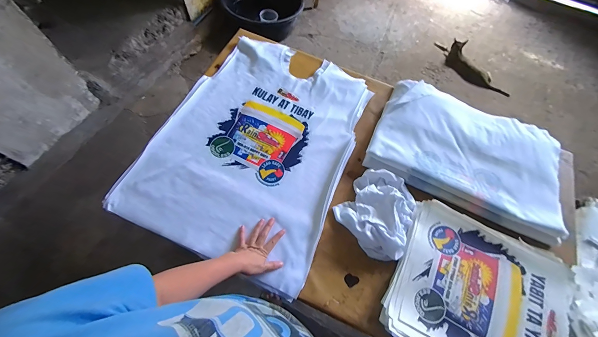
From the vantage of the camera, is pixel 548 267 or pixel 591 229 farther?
pixel 591 229

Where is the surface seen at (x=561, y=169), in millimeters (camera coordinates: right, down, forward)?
(822, 4, 869)

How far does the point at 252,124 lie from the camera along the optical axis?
2.790 feet

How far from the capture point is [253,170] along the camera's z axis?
787 millimetres

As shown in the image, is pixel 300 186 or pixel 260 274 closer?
pixel 260 274

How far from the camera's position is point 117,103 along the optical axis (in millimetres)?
1750

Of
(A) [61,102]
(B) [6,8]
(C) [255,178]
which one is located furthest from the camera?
(A) [61,102]

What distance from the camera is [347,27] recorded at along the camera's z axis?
2349mm

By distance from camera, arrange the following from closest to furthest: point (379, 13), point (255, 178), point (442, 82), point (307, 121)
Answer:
1. point (255, 178)
2. point (307, 121)
3. point (442, 82)
4. point (379, 13)

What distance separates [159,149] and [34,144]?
121.1 cm

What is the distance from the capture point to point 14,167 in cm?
142.1

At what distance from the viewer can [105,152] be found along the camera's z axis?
5.331ft

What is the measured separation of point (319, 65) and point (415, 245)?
66.5 cm

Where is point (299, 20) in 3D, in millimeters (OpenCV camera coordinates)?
(2, -1237, 2331)

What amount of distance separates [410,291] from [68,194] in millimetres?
1700

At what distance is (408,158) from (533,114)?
6.302 feet

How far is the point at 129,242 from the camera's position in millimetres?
1459

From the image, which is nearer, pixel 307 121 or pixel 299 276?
pixel 299 276

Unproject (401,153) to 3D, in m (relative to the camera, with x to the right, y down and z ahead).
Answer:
(0.295, -0.042, 0.799)

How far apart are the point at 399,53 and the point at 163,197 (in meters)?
2.198

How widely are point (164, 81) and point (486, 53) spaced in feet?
8.395

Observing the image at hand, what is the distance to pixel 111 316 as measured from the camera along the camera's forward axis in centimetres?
20.8

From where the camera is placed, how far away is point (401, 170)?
78.3 centimetres
